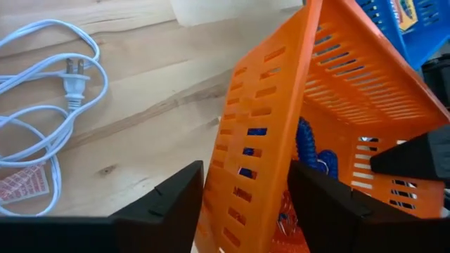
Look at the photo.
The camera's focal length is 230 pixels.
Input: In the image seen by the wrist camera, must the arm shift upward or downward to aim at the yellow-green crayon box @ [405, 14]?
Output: up
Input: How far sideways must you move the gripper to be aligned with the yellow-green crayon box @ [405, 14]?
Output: 20.3 cm right
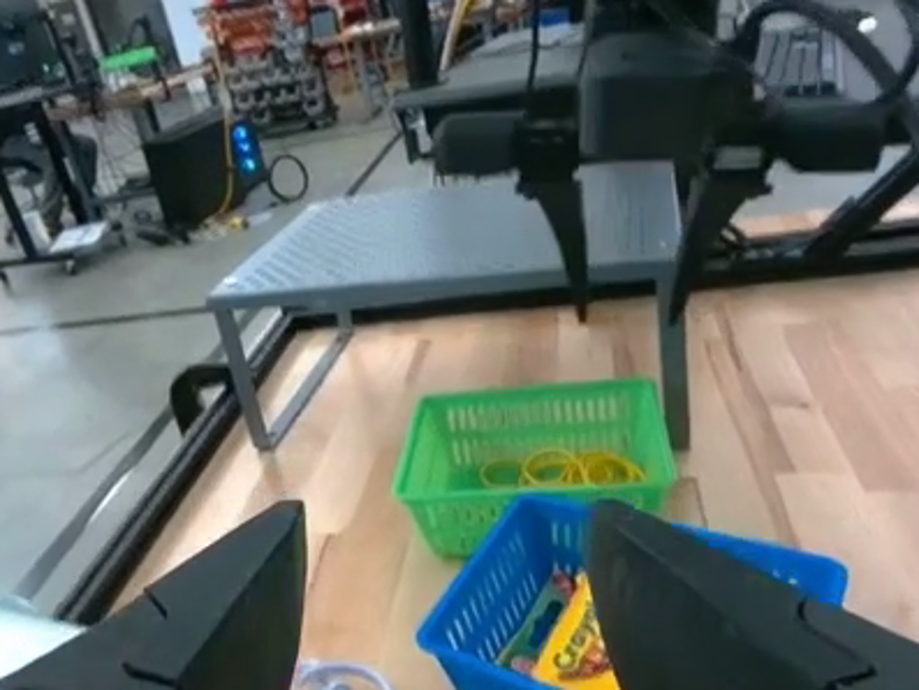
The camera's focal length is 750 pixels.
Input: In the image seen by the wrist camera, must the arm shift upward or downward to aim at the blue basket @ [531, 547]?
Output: down
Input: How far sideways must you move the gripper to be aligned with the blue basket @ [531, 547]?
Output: 6.7 cm right
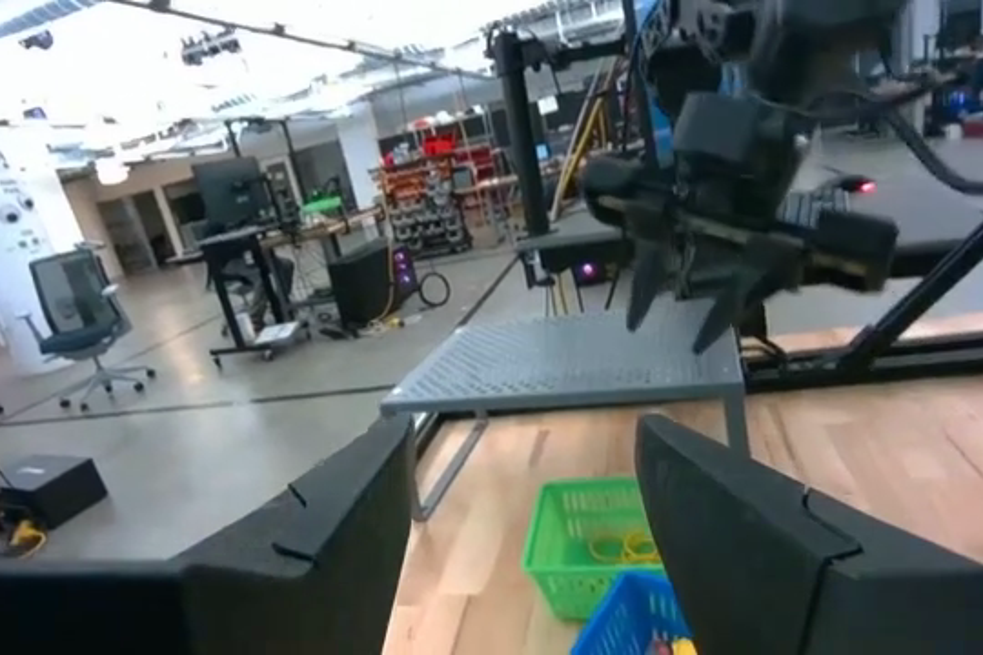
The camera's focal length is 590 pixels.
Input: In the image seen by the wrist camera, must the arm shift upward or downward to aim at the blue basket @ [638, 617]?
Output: down
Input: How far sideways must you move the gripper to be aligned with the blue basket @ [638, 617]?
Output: 9.6 cm right
